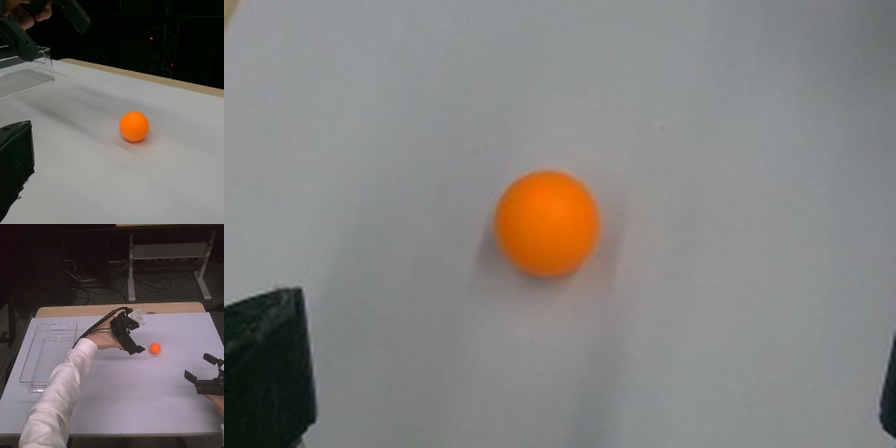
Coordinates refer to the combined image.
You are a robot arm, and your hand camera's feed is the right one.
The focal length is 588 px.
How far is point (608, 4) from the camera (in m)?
0.29
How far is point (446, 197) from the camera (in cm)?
26.9
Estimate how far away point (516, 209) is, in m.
0.22
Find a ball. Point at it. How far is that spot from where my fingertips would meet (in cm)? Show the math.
Where the fingertips would meet: at (595, 308), depth ≈ 11.4 cm
Ball: at (549, 222), depth ≈ 21.3 cm
Forward = object depth − fingertip depth = 21.3 − 11.4 = 9.9 cm
Right of the fingertips ≈ -0.8 cm
Down from the fingertips ≈ -2.5 cm
Straight-line distance = √(forward² + right² + down²) = √(9.9² + (-0.8)² + (-2.5)²) = 10.2 cm
